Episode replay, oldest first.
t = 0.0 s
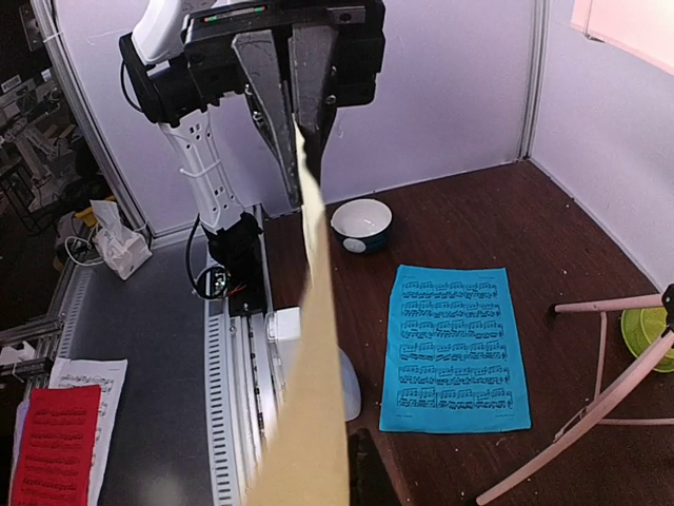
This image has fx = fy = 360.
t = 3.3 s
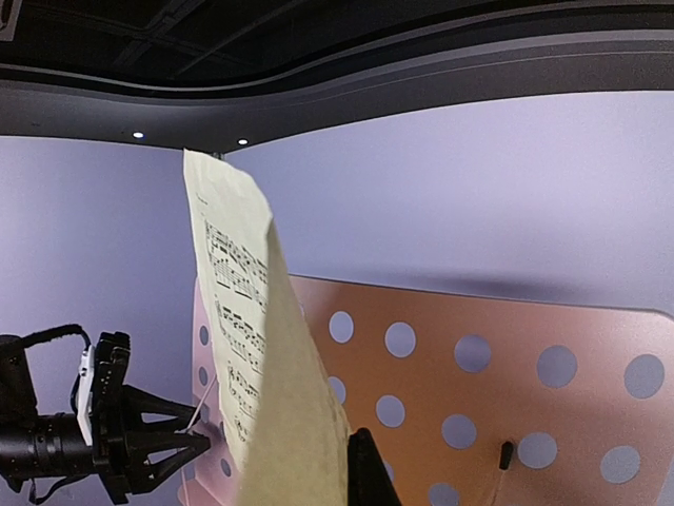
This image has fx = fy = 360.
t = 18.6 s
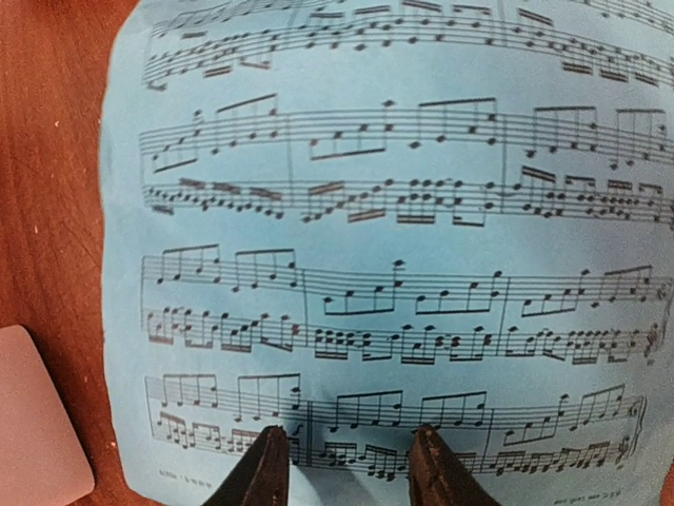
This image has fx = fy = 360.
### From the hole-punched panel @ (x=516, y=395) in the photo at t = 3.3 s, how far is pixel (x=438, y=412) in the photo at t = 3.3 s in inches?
The direct distance between the hole-punched panel @ (x=516, y=395) in the photo at t = 3.3 s and pixel (x=438, y=412) in the photo at t = 3.3 s works out to 1.7 in.

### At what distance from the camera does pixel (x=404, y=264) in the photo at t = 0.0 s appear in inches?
The z-distance from the camera to pixel (x=404, y=264) in the photo at t = 0.0 s is 25.5 in.

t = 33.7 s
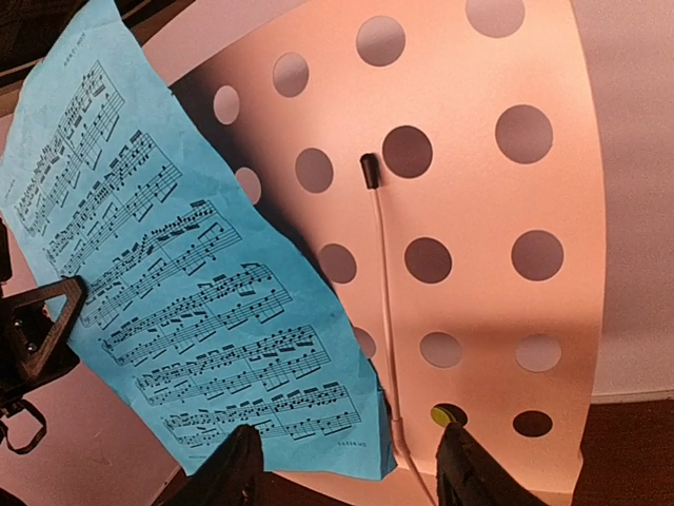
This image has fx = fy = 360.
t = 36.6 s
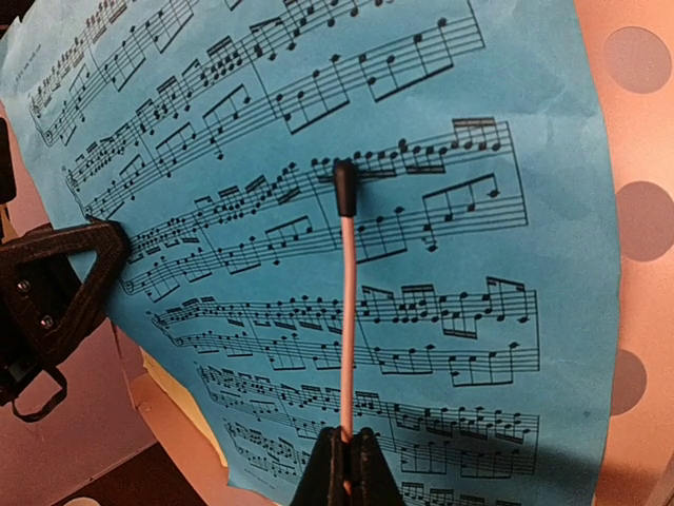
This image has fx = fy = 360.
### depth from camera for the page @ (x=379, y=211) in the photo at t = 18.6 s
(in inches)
Looking through the camera, the page @ (x=379, y=211) in the photo at t = 18.6 s is about 3.7 in away.

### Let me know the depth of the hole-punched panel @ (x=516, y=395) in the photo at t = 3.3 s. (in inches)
The hole-punched panel @ (x=516, y=395) in the photo at t = 3.3 s is at a depth of 5.8 in.

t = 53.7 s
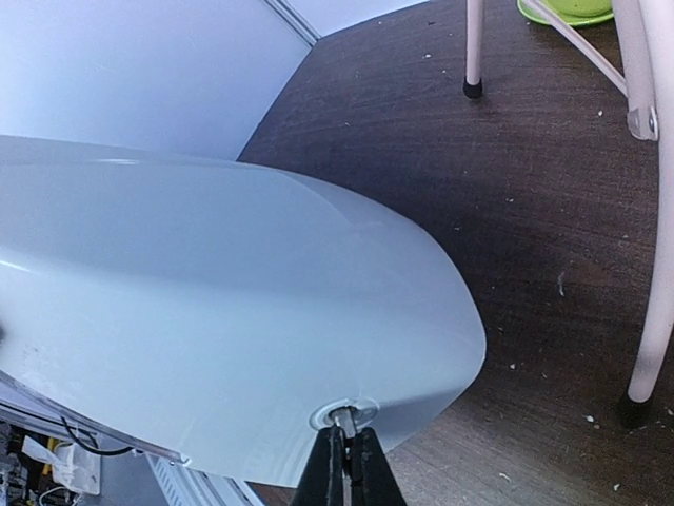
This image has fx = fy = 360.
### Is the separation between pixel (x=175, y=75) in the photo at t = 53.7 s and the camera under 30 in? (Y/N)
Y.

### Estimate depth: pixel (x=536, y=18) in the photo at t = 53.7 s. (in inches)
From where the picture was taken, pixel (x=536, y=18) in the photo at t = 53.7 s is about 11.5 in away.

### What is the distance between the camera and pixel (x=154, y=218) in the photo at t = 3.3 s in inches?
The range from the camera to pixel (x=154, y=218) in the photo at t = 3.3 s is 29.7 in.

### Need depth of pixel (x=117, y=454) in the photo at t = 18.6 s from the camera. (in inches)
The photo places pixel (x=117, y=454) in the photo at t = 18.6 s at a depth of 4.3 in.

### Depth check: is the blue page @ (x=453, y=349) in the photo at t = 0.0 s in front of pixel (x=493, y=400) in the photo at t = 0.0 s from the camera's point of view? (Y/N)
N.

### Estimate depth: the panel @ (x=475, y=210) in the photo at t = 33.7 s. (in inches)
The range from the camera to the panel @ (x=475, y=210) in the photo at t = 33.7 s is 4.7 in.

